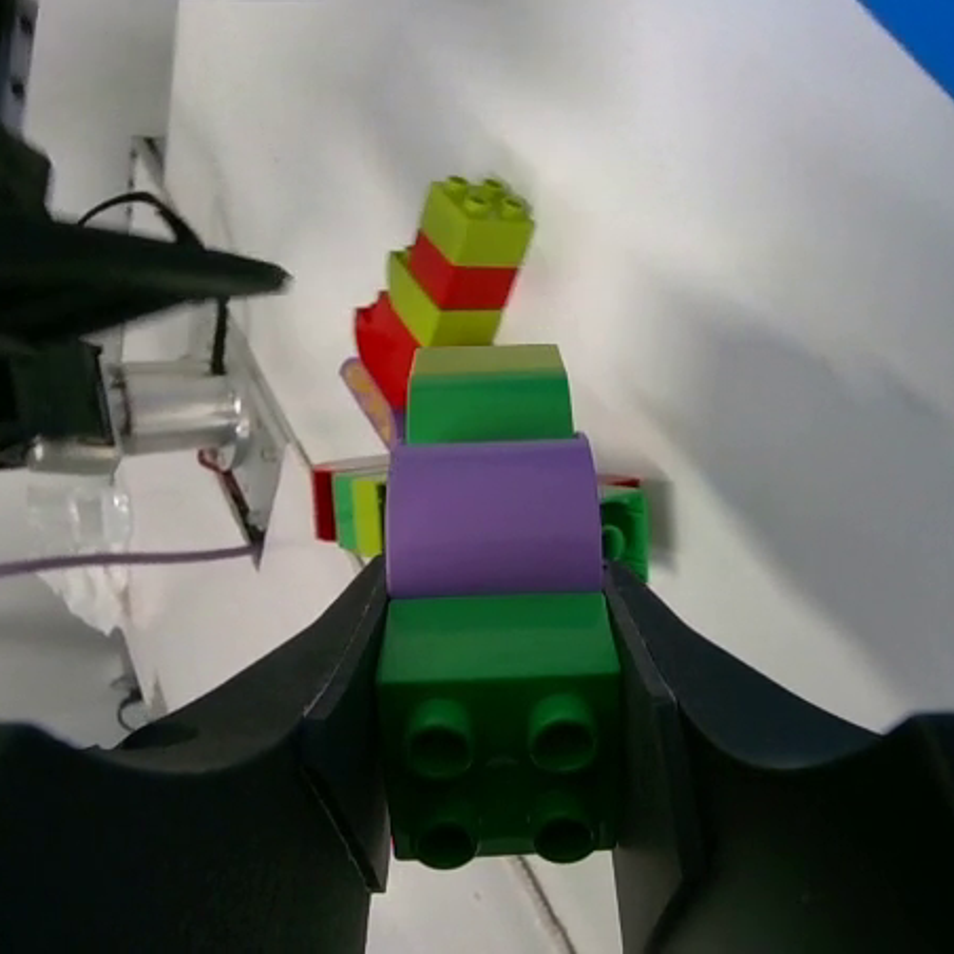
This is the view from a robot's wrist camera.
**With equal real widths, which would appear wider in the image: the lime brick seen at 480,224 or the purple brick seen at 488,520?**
the purple brick

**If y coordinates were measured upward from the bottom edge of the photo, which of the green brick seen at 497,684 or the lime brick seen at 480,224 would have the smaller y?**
the green brick

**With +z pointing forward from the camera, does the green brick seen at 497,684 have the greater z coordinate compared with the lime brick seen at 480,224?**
no

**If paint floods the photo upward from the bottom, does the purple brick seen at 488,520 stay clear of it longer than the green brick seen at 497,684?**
yes

